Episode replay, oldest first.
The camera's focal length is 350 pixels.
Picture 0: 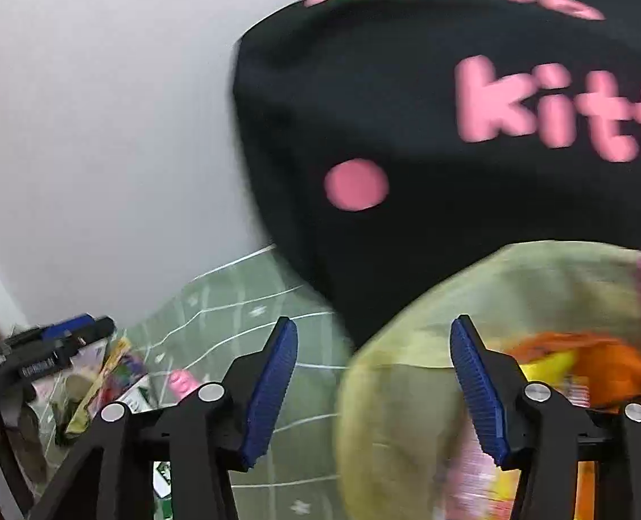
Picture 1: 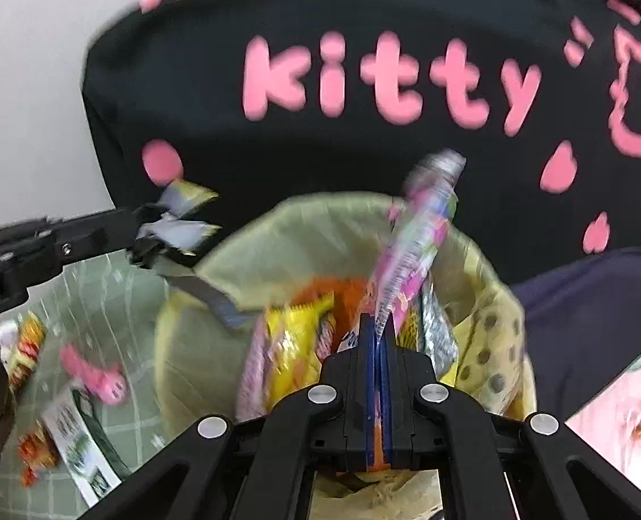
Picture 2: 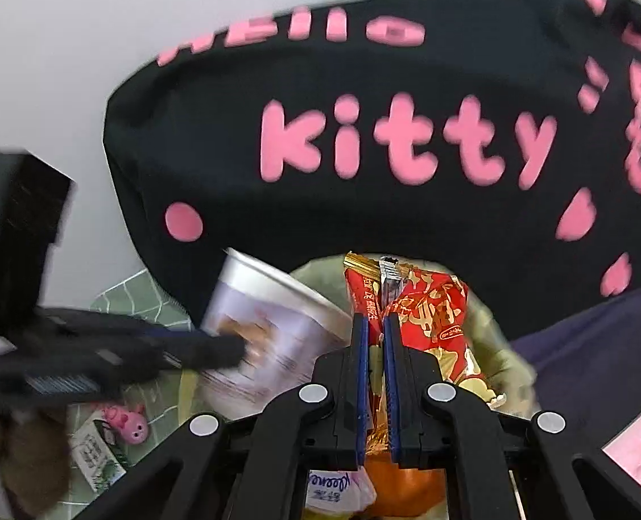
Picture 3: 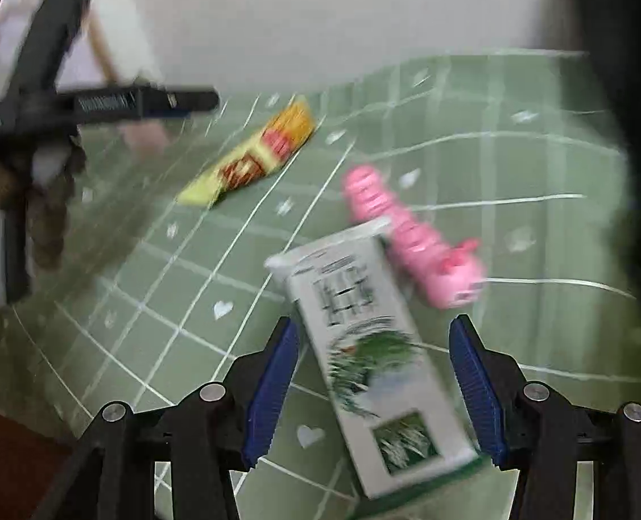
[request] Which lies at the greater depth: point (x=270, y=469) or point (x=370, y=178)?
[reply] Point (x=370, y=178).
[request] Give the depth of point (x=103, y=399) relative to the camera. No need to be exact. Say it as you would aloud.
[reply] Twenty-one centimetres.
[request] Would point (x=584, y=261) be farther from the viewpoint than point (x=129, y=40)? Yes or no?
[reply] No.
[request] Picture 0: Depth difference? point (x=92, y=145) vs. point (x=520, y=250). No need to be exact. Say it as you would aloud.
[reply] Eleven centimetres.
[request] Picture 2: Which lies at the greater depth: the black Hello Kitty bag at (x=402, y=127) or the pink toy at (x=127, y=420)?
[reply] The pink toy.
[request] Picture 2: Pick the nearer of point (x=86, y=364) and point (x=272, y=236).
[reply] Point (x=86, y=364).
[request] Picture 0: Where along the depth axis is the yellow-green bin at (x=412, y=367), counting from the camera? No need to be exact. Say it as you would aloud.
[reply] Eighteen centimetres.
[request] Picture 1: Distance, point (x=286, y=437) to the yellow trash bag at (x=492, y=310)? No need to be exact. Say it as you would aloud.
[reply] Fourteen centimetres.
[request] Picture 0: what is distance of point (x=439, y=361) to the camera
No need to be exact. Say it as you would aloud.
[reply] Eighteen centimetres.
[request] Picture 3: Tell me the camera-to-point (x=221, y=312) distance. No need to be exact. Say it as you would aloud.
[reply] Twenty-four centimetres.
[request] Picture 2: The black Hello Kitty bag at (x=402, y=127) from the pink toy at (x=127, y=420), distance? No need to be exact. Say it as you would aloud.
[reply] Forty centimetres.
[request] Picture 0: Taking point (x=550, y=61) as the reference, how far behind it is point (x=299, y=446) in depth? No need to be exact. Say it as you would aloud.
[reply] Seven centimetres.
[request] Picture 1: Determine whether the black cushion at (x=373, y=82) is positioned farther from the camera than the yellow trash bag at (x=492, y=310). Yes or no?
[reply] Yes.
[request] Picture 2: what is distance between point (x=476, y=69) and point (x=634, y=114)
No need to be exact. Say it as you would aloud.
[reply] Twenty-eight centimetres.
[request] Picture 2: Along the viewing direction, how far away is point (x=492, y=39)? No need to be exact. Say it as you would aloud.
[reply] Twenty-eight centimetres.
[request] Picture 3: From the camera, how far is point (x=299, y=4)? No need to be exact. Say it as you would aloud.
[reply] Twenty-six centimetres.
